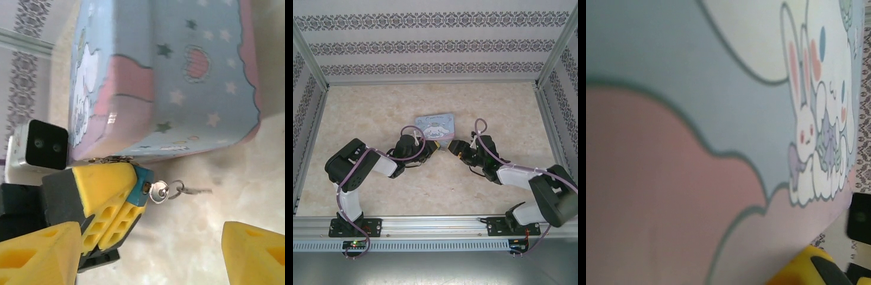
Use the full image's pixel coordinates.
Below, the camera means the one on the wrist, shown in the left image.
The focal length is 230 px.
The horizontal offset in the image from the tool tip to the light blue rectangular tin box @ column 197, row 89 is 0.02 metres to the right.
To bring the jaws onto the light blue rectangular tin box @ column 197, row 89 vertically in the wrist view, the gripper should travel 0.05 metres up.
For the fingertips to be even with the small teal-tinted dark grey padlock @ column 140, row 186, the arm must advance 0.05 metres.
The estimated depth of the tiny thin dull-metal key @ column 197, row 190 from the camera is 0.18 metres.
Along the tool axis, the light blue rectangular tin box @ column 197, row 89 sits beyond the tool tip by 0.03 metres.
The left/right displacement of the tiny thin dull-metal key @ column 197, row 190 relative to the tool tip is 0.04 metres to the right.
